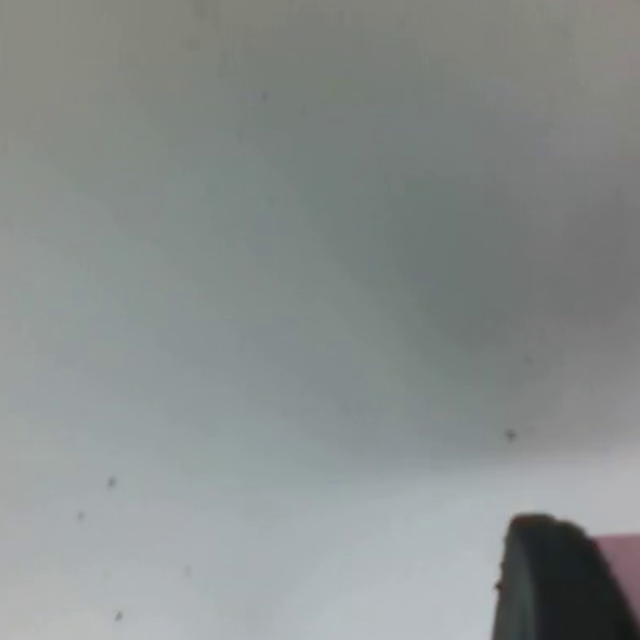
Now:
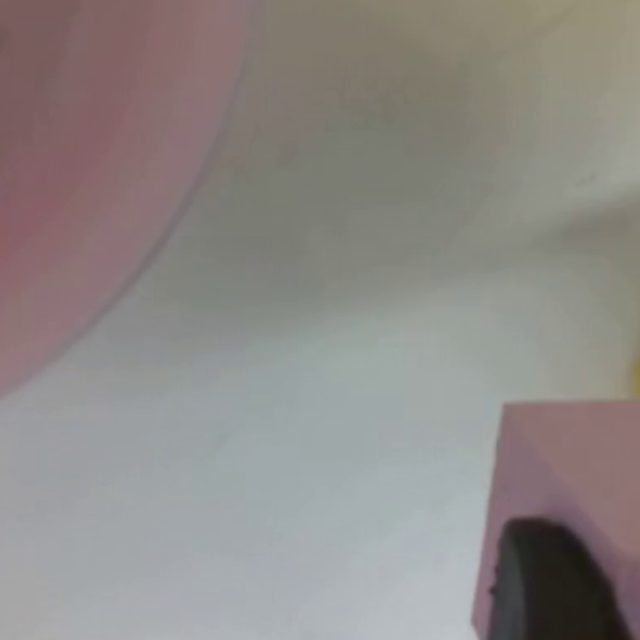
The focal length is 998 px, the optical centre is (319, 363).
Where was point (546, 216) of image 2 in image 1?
out of view
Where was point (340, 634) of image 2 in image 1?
out of view
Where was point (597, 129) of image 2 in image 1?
out of view
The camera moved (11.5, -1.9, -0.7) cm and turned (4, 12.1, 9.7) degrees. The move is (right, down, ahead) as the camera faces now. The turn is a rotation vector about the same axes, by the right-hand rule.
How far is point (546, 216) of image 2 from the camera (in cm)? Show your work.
Match in image 1: out of view, so can't triangulate
Depth by eye ≈ 18.0 cm
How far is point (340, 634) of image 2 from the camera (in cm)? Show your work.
Match in image 1: out of view, so can't triangulate
Depth by eye ≈ 19.5 cm
